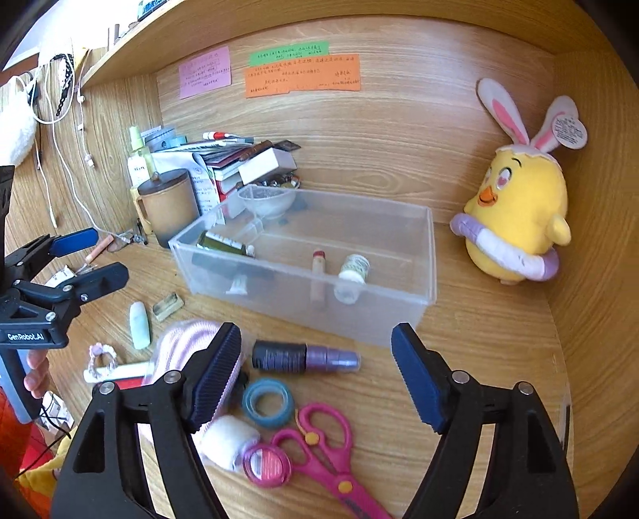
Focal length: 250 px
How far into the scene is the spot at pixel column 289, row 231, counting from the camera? 37.1 centimeters
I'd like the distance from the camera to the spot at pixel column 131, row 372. 17.6 centimeters
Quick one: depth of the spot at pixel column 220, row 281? 24.5 centimeters
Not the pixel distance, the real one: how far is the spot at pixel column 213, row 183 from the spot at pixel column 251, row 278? 23.9 centimeters
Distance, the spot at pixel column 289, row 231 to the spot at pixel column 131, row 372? 28.8 centimeters
